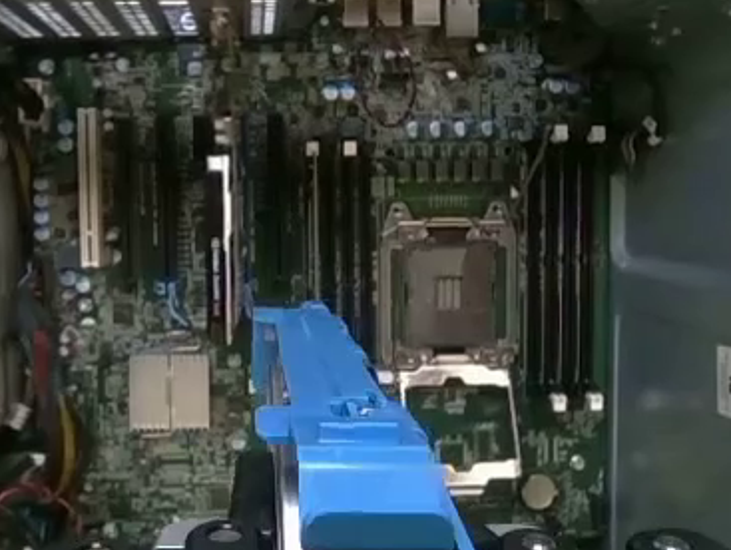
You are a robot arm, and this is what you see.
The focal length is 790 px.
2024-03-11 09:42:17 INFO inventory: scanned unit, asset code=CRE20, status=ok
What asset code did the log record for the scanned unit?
CRE20
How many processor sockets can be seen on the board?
Just one
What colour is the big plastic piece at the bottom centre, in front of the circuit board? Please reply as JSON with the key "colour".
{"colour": "blue"}
What is the depth value of the spot at pixel x=548, y=176?
46.0 cm from the camera.
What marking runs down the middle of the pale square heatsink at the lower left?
A thin vertical line
